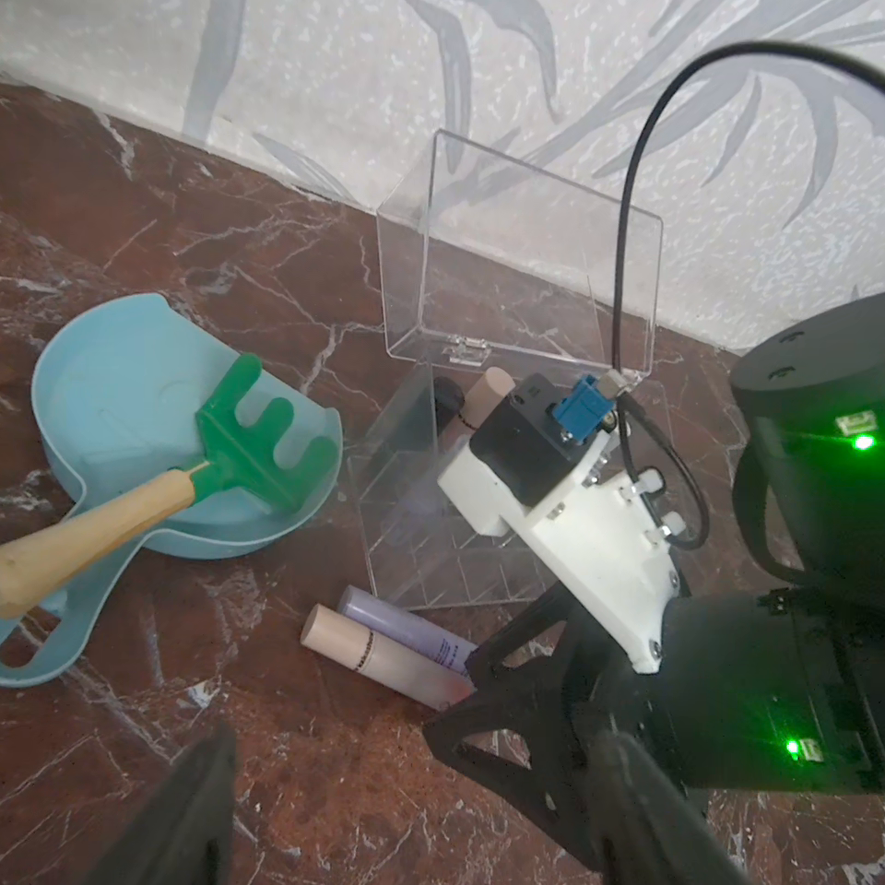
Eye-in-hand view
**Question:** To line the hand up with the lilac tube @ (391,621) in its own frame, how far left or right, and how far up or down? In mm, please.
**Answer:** The sideways and vertical offset from the gripper's axis to the lilac tube @ (391,621) is 9 millimetres to the left and 132 millimetres down.

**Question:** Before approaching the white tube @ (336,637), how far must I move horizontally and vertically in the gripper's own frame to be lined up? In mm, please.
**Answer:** The alignment correction needed for the white tube @ (336,637) in the end effector's frame is 33 millimetres to the left and 123 millimetres down.

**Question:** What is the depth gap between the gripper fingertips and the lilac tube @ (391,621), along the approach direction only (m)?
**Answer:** The forward distance from the fingertips along the tool axis to the lilac tube @ (391,621) is 0.166 metres.

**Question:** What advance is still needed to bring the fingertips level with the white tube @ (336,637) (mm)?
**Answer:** Along the gripper's pointing direction, the white tube @ (336,637) lies ahead of the fingertips by 147 millimetres.

